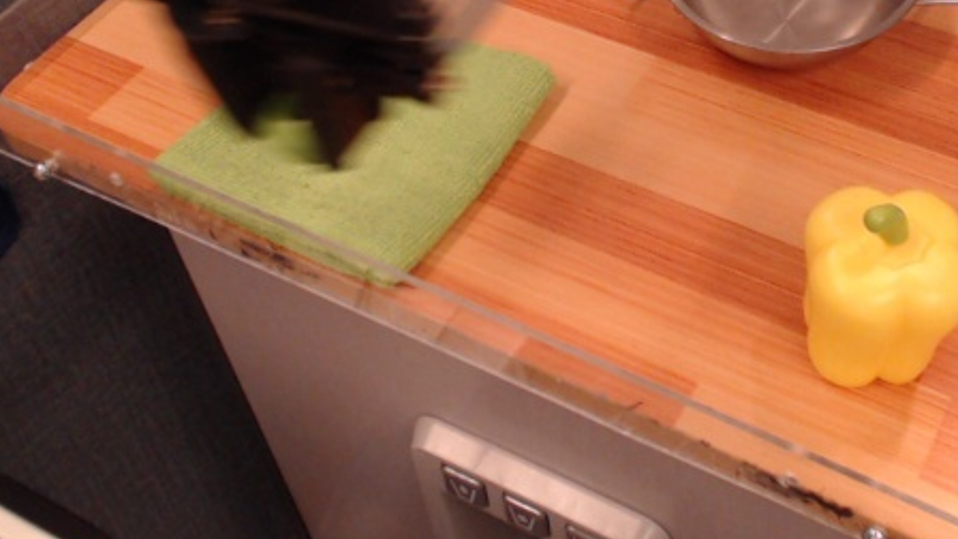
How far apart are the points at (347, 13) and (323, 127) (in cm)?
4.7
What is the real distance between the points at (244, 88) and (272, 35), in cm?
2.7
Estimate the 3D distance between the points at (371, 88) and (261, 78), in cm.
3.1
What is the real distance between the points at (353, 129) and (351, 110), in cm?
0.7
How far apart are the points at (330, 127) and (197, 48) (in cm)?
4.1
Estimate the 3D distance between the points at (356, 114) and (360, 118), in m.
0.003
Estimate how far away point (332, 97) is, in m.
0.34
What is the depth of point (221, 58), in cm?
35.1
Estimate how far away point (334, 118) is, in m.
0.35
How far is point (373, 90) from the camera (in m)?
0.37
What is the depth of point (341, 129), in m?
0.35
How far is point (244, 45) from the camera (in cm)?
36.0
